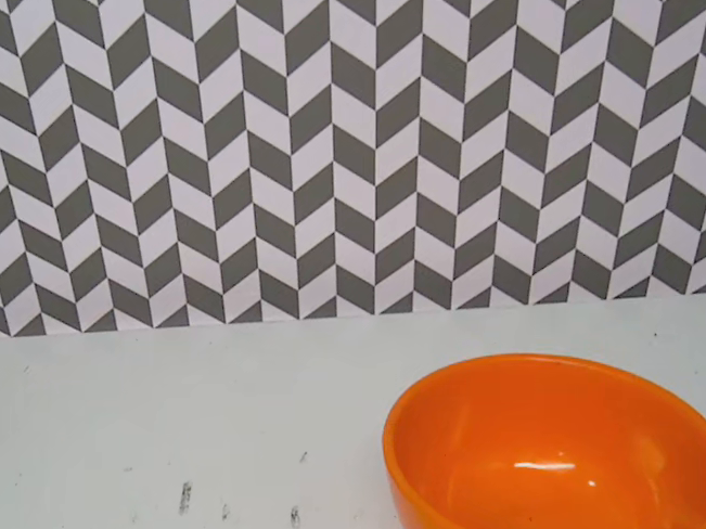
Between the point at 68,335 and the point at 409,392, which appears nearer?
the point at 409,392

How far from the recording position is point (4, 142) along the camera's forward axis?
422mm

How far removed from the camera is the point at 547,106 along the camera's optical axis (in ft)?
1.506

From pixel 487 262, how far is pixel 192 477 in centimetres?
24.3

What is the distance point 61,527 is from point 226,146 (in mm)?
233

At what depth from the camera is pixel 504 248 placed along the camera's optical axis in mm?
488

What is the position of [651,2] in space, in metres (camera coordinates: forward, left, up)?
(0.447, -0.147, 0.121)

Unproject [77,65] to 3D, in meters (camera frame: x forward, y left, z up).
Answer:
(0.413, 0.157, 0.103)

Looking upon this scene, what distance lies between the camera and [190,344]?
0.444m

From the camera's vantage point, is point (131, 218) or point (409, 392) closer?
point (409, 392)

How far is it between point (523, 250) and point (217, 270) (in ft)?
0.624

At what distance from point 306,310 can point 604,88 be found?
20.2cm

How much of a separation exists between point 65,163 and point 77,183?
0.013 meters

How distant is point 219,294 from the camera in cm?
47.2

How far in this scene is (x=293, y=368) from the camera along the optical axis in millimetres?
425

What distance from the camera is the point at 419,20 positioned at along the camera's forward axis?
1.417 feet

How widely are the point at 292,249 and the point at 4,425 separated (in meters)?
0.202

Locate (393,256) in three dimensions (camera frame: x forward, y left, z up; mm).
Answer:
(479, -21, 1)

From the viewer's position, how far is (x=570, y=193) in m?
0.480

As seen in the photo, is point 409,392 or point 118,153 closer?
point 409,392

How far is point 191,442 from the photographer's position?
0.350m
